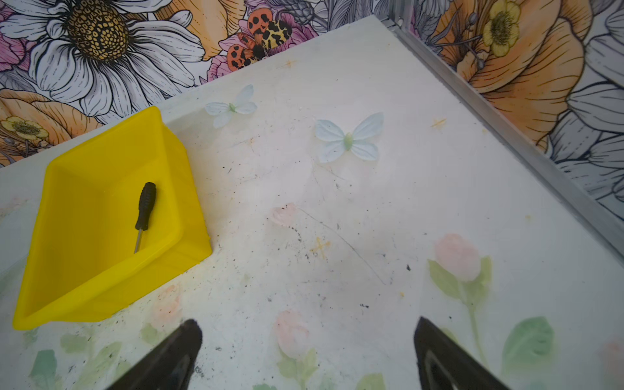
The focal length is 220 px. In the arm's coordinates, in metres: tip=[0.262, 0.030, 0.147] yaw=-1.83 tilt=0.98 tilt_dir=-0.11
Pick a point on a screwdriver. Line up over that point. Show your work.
Screwdriver: pixel (145, 207)
Where the gripper would land: (335, 329)
Gap right in the image ~ -0.267 m
Gap up in the image ~ 0.149 m
Image right, in the arm's axes = (cos(yaw), sin(yaw)) = (cos(-1.83), sin(-1.83)) = (-0.256, -0.967)
Image up, in the arm's axes = (-sin(yaw), cos(yaw)) = (0.967, -0.256)
Move = gap right * image right + gap up * image up = -0.267 * (-0.256, -0.967) + 0.149 * (0.967, -0.256) = (0.212, 0.220) m
New position = tip + move = (0.262, 0.030) + (0.212, 0.220) = (0.474, 0.250) m
Distance to move = sqrt(0.212**2 + 0.220**2) = 0.306 m
Lined up before the move (within 0.02 m)? 0.306 >= 0.02, so no
